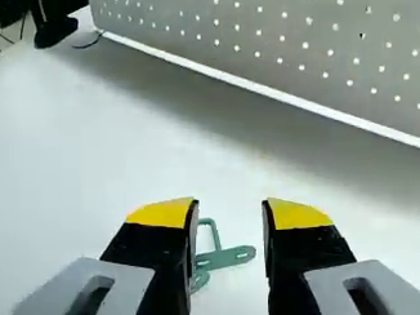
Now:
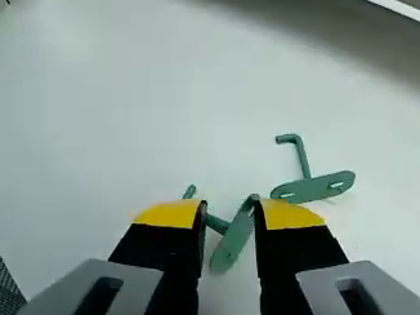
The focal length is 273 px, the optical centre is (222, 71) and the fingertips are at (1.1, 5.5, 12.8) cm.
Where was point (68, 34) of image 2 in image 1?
[31, 113]
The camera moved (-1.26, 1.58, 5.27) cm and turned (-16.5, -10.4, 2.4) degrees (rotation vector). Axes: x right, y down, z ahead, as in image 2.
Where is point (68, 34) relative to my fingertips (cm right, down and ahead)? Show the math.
Same point in image 1: (31, 113)
Lens distortion: too large to triangulate
Depth by eye ≈ 26.9 cm
Right of the camera ≈ -17.2 cm
Down from the camera ≈ -4.2 cm
Offset = (right, down, depth) − fingertips = (-17.2, -4.2, 26.9) − (1.1, 5.5, 12.8) = (-18.3, -9.7, 14.1) cm
Would closing now pinch that exact spot? no
